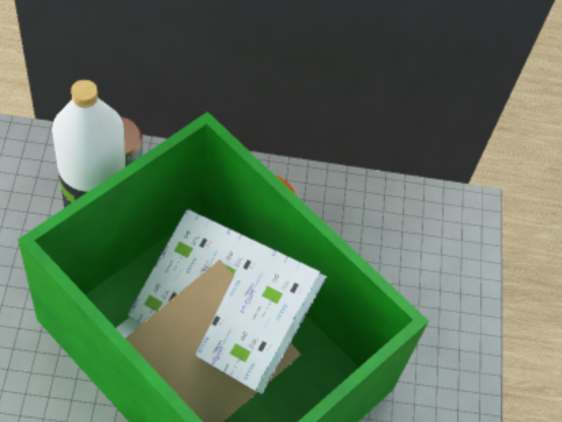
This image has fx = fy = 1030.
Measure how far the spot at pixel (x=210, y=334) and the spot at pixel (x=472, y=4) are from each other. In m, please. No need to be exact.
0.6

Measure how far the spot at pixel (x=158, y=202) and the spot at pixel (x=191, y=335) are from each other. In m, please. No need to be exact.
0.2

Measure how far the spot at pixel (x=226, y=328) and the spot at pixel (x=121, y=309) are from each other. In m, please. No need to be exact.
0.2

If I'm looking through this camera, how far away is the spot at pixel (x=226, y=328), in m? No need to be exact.
1.3

what is distance of the book at pixel (x=248, y=302) to the camera
In m, please. No need to be exact.
1.3

The spot at pixel (x=472, y=4) is how far from the camera, in m? No need to be exact.
1.5

Quick one: depth of the spot at pixel (x=191, y=335), in m? No need to be exact.
1.3

